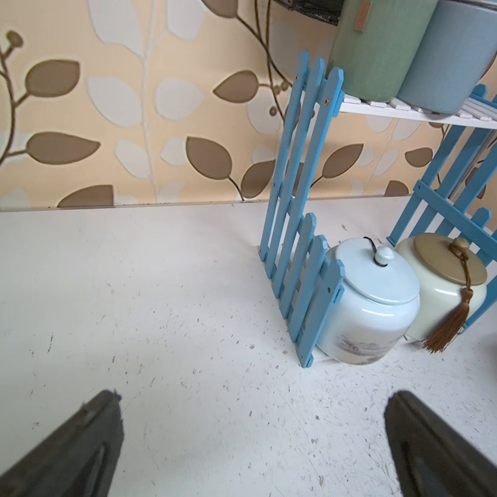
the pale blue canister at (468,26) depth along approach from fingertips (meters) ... 0.245
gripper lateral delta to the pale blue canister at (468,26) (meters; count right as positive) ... +0.192
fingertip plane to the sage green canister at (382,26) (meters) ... 0.227
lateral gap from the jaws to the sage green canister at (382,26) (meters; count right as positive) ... +0.108
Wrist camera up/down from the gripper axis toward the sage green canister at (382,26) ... up
